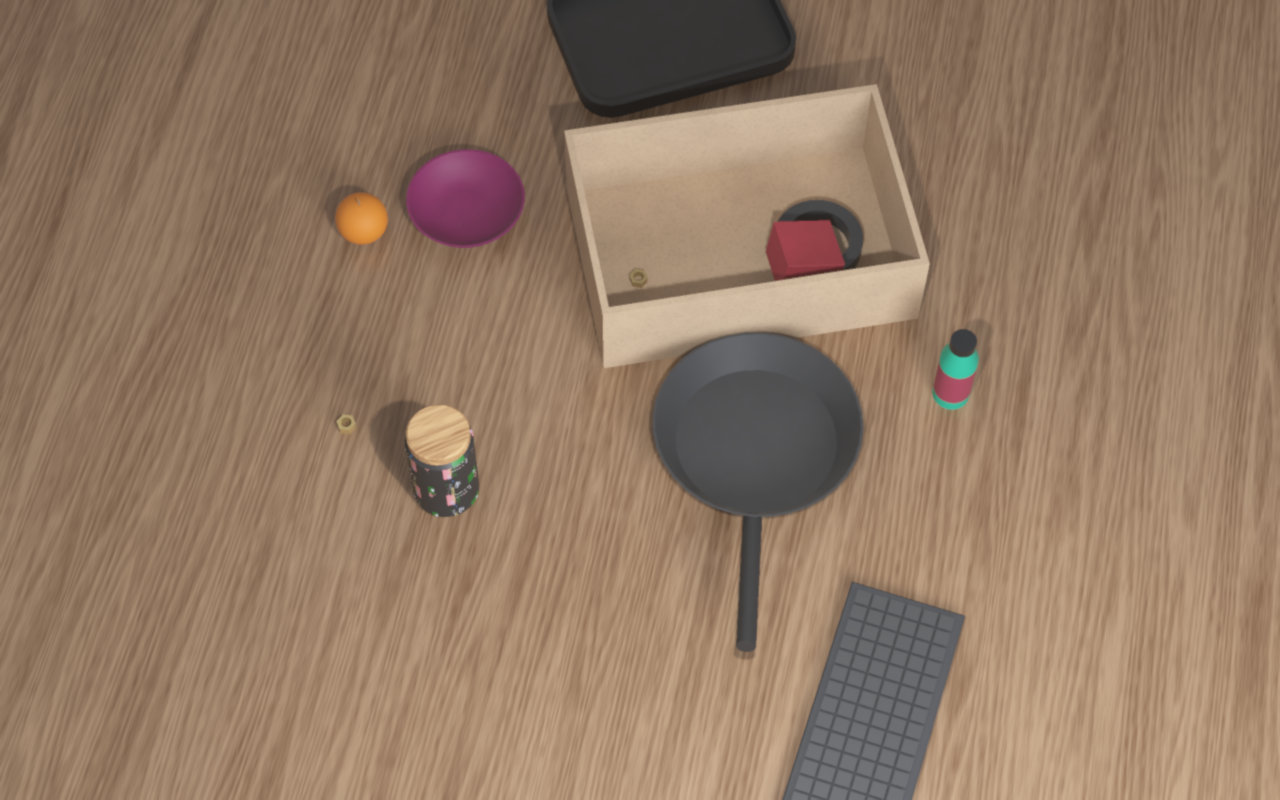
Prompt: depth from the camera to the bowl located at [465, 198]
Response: In camera coordinates, the bowl located at [465, 198] has a depth of 2.80 m.

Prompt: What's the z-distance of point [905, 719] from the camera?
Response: Point [905, 719] is at a depth of 2.46 m.

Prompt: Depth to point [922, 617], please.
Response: From the look of it, point [922, 617] is 2.51 m from the camera.

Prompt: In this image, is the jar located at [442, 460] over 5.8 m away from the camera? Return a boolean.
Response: False

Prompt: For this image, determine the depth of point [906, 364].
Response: Along the camera's viewing axis, point [906, 364] is 2.69 m out.

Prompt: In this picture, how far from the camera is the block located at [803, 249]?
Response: The picture puts the block located at [803, 249] at a depth of 2.66 m.

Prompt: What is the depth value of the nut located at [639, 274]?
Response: The nut located at [639, 274] sits 2.74 m from the camera.

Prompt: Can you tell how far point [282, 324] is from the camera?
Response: From the viewpoint of this photo, point [282, 324] is 2.71 m away.

